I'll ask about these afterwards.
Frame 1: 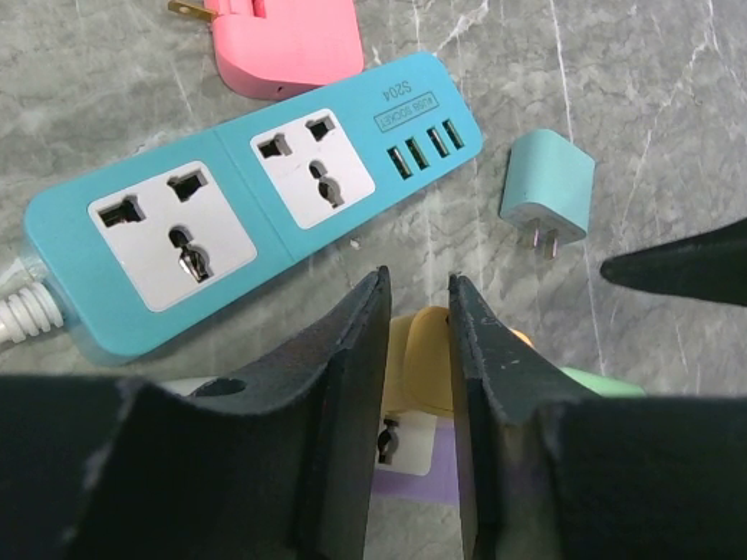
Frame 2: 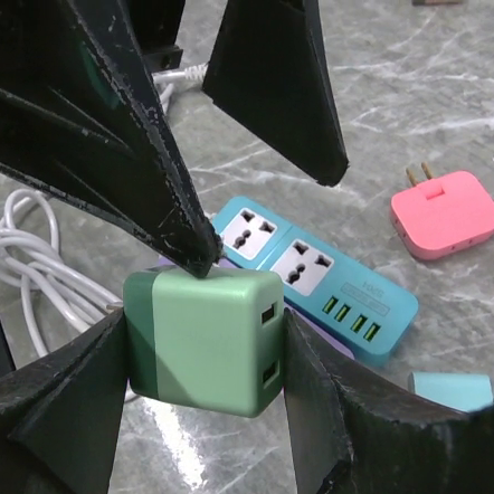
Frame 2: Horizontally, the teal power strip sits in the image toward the right.
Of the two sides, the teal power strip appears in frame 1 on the left.
